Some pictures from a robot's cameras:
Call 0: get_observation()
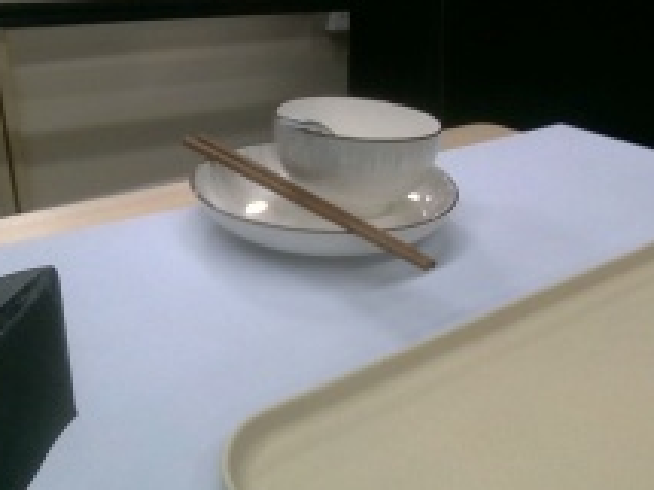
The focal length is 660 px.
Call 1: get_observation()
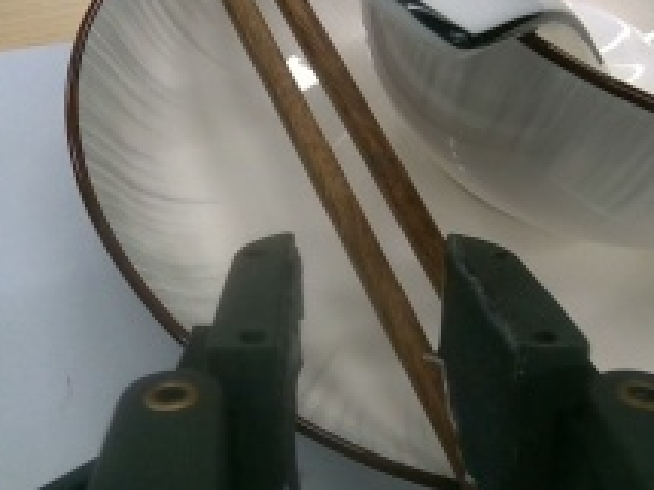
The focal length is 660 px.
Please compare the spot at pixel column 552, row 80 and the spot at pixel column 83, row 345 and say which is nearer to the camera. The spot at pixel column 552, row 80.
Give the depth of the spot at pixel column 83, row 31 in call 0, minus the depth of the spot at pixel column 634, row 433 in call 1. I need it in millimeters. 1400 mm.
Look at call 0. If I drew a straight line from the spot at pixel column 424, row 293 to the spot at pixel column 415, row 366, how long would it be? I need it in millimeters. About 85 mm.
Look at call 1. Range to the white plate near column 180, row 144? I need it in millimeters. About 156 mm.
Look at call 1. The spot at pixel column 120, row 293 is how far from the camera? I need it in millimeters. About 145 mm.
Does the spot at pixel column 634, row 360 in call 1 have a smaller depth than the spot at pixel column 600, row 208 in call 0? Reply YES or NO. YES.
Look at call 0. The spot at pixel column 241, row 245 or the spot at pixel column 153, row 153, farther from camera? The spot at pixel column 153, row 153.
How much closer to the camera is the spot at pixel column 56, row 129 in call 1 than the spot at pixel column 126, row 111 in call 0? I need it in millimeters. 1427 mm.
